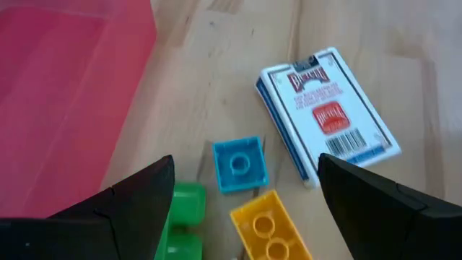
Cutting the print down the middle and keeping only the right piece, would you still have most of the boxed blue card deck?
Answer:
yes
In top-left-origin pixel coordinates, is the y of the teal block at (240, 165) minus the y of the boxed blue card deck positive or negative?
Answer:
positive
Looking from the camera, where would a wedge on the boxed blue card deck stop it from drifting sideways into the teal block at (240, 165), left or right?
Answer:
left
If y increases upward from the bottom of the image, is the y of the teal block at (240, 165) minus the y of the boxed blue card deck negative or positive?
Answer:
negative
